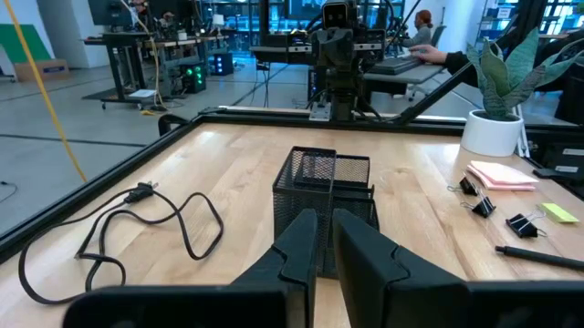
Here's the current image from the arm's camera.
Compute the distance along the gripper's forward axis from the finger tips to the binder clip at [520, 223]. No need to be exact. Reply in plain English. Along where the gripper points, the separation between its tips and the binder clip at [520, 223] is 9 inches.
